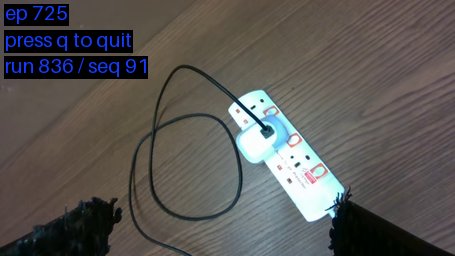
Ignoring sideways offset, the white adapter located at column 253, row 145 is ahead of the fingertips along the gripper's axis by 0.205 m.
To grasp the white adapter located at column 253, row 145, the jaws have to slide right.
